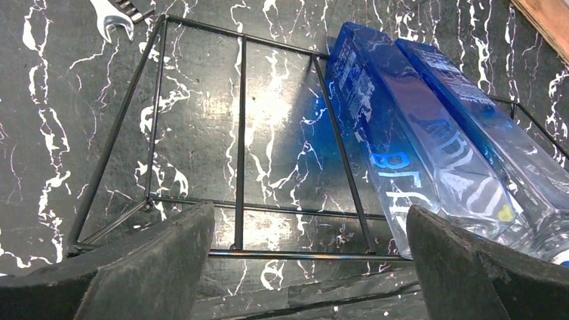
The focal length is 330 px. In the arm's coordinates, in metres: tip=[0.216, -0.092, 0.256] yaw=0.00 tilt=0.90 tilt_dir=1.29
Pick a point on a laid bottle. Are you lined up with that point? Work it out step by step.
Laid bottle: at (432, 172)
Spot straight below the gripper: (241, 182)
Gap right in the picture ≈ 0.090 m
Gap up in the picture ≈ 0.016 m
Picture right, in the arm's axes = (cos(yaw), sin(yaw)) = (cos(0.00), sin(0.00)) = (1.000, 0.000)
Picture up, in the arm's axes = (-sin(yaw), cos(yaw)) = (0.000, 1.000)
Move = gap right · picture right + gap up · picture up = 0.090 · (1.000, 0.000) + 0.016 · (0.000, 1.000) = (0.090, 0.016) m
Goal = tip + move = (0.216, -0.092) + (0.090, 0.016) = (0.306, -0.076) m
Distance to move = √(0.090² + 0.016²) = 0.091 m
Lined up (within 0.02 m)? 0.091 ≥ 0.02, so no
